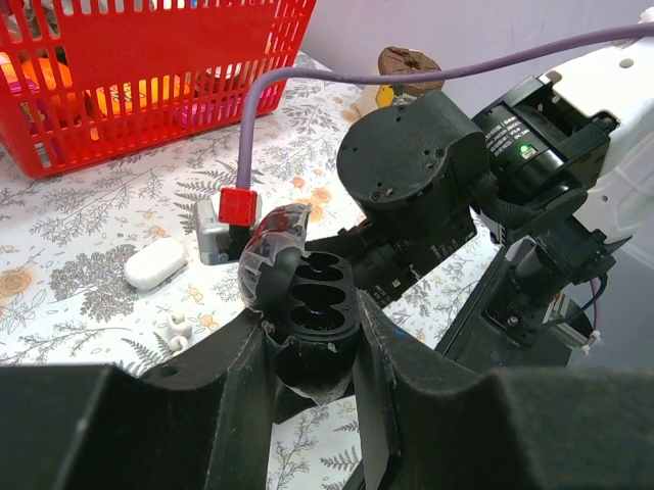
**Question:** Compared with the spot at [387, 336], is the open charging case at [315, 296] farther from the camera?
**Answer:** yes

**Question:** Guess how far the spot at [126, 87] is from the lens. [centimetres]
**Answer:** 44.7 cm

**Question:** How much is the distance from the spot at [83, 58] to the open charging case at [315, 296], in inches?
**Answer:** 15.8 in

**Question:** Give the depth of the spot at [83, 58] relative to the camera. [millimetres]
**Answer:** 384 mm

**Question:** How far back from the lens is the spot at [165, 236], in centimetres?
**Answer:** 45.6 cm

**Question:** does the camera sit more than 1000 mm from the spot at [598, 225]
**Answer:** no

